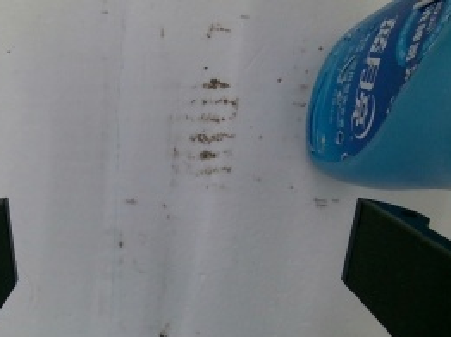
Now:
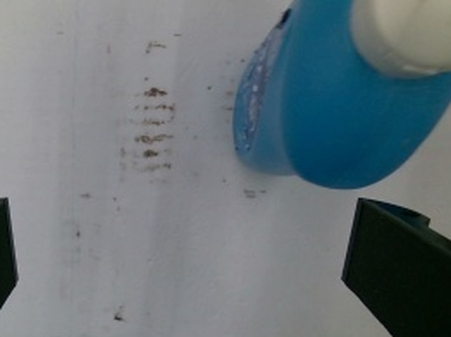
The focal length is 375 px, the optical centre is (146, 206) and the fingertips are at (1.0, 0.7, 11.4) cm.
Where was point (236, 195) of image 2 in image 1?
[305, 203]
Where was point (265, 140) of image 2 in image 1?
[396, 153]
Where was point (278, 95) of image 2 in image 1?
out of view
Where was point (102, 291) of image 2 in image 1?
[146, 307]
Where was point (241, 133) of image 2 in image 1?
[329, 136]
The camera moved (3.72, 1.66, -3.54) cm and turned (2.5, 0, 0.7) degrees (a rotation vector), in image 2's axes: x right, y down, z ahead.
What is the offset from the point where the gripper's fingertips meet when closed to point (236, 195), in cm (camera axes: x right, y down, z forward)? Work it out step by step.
In image 1: (305, 203)
Lens distortion: small
Without the rotation = (305, 203) rotated by (-2.5, 0, -0.7) degrees = (305, 217)
Shift in x = 305 - 236 = 69 px
Pixels from centre = 305 - 146 = 159 px
Depth = (focal length * move right - pixels from centre * move ahead) / shift = (375 * 3.72 - 159 * (-3.54)) / 69 = (1395 - (-562.86)) / 69 = 1957.86 / 69 = 28.4 cm
Right of the camera = (x - centre x) * depth / focal length = (236 - 146) * 28.4 / 375 = 6.8 cm
Down from the camera = (y - centre y) * depth / focal length = (195 - 206) * 28.4 / 375 = -0.8 cm
Offset = (right, down, depth) - fingertips = (6.8, -0.8, 28.4) - (1.0, 0.7, 11.4) = (5.8, -1.5, 17.0) cm
Between the fingers? no
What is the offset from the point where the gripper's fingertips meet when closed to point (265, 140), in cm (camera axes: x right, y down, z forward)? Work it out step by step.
In image 1: (396, 153)
Lens distortion: small
Without the rotation = (396, 153) rotated by (-2.5, 0, -0.7) degrees = (394, 167)
Shift in x = 394 - 265 = 129 px
Pixels from centre = 394 - 146 = 248 px
Depth = (focal length * move right - pixels from centre * move ahead) / shift = (375 * 3.72 - 248 * (-3.54)) / 129 = (1395 - (-877.92)) / 129 = 2272.92 / 129 = 17.6 cm
Right of the camera = (x - centre x) * depth / focal length = (265 - 146) * 17.6 / 375 = 5.6 cm
Down from the camera = (y - centre y) * depth / focal length = (140 - 206) * 17.6 / 375 = -3.1 cm
Offset = (right, down, depth) - fingertips = (5.6, -3.1, 17.6) - (1.0, 0.7, 11.4) = (4.6, -3.8, 6.2) cm
Between the fingers? no
